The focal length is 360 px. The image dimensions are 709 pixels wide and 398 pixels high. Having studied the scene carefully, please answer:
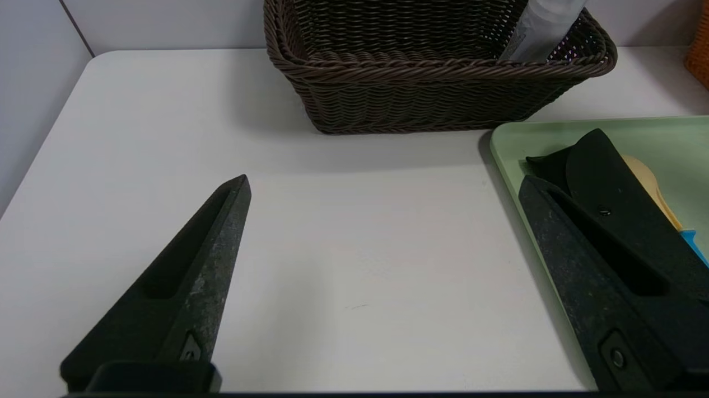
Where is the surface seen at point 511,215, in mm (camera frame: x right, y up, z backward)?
(138, -15, -319)

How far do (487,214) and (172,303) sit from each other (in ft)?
0.953

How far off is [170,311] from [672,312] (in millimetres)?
96

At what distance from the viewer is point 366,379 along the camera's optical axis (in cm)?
23.6

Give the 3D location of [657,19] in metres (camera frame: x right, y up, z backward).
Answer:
(0.399, 0.237, -0.472)

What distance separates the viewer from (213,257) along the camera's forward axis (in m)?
0.086

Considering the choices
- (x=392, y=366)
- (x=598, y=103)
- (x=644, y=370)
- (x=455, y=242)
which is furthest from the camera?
(x=598, y=103)

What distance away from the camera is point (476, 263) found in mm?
290

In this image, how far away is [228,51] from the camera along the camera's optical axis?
1.446 ft

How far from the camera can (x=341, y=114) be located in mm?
329

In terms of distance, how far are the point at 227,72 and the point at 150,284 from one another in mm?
394

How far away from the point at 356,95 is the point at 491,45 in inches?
9.44

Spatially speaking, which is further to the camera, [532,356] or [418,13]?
[418,13]

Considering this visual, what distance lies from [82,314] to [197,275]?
0.241m

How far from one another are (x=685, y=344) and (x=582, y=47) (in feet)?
1.122

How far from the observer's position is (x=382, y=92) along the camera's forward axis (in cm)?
30.0

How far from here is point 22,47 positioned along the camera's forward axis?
0.326 metres

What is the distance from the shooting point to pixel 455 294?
27.3cm

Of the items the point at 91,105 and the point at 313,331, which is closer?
the point at 313,331

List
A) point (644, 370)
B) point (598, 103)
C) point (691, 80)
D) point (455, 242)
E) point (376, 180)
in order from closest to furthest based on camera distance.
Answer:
1. point (644, 370)
2. point (455, 242)
3. point (376, 180)
4. point (598, 103)
5. point (691, 80)

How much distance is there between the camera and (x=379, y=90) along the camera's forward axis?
0.974 ft

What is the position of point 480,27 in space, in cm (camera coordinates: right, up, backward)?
(15.2, 20.8, -43.4)

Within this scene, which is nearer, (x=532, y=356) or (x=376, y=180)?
(x=532, y=356)
